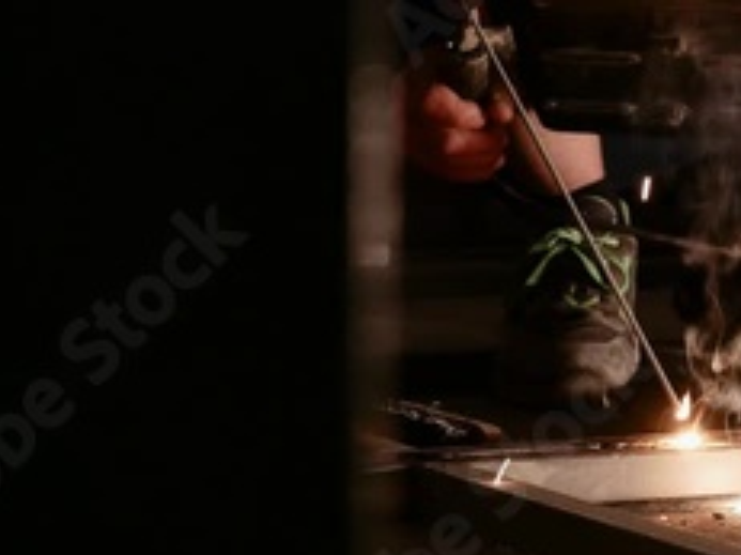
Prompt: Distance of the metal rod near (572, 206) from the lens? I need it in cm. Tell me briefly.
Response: The distance from the camera to the metal rod near (572, 206) is 212.2cm.

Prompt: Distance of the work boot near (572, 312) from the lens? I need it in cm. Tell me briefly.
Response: The distance from the camera to the work boot near (572, 312) is 244.1cm.

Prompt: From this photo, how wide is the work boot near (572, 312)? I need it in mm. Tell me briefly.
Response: The width of the work boot near (572, 312) is 96mm.

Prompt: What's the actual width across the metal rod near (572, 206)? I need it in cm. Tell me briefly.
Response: Edge to edge, the metal rod near (572, 206) spans 0.5cm.

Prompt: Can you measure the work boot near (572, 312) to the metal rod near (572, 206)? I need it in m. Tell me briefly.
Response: The estimated distance from the metal rod near (572, 206) to the work boot near (572, 312) is 0.324m.

